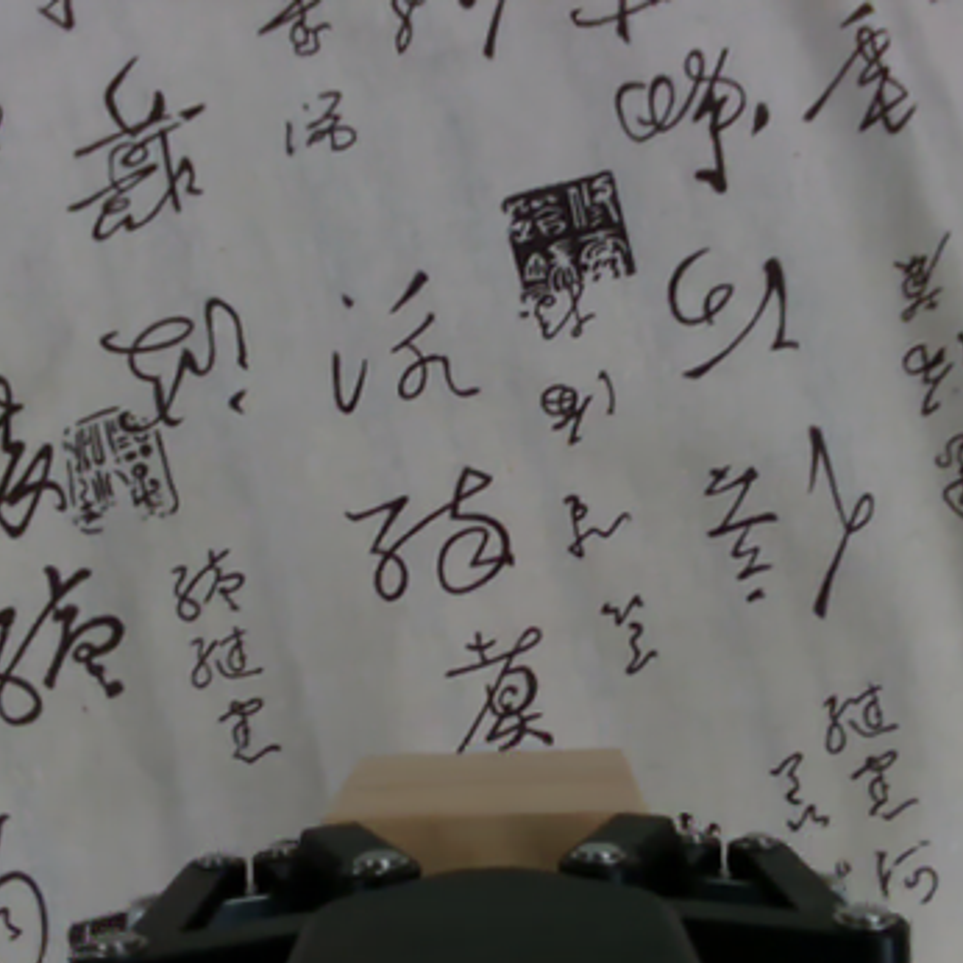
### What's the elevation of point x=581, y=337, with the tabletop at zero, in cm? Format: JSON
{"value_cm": 0.0}

